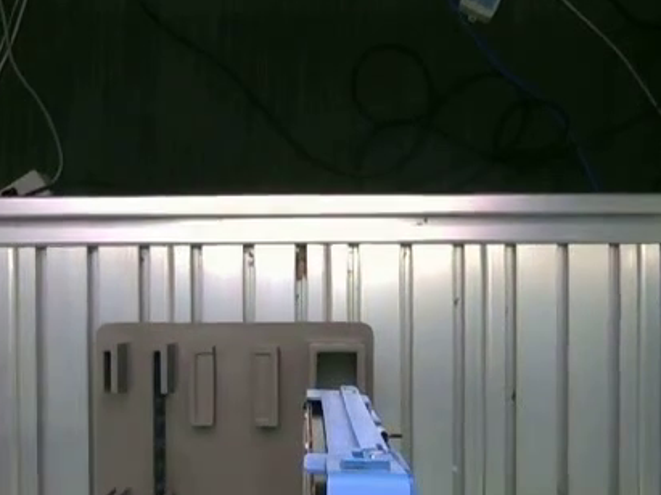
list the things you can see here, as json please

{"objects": ["slotted metal surface", "grey-brown plate with slots and raised holders", "blue-tinted gripper part", "loose cables", "white connector or box at the left", "small pale box at the top"]}

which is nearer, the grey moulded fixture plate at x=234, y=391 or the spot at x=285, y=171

the grey moulded fixture plate at x=234, y=391

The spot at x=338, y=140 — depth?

around 133 cm

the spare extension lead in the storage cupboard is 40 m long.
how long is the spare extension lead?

40 m long

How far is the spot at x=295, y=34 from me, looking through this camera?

around 135 cm

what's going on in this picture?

a bluish gripper part reaches over a grey-brown plate with slots and holders on a grooved metal surface, with loose cables in the dark area behind.

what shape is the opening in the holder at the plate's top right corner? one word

rectangular

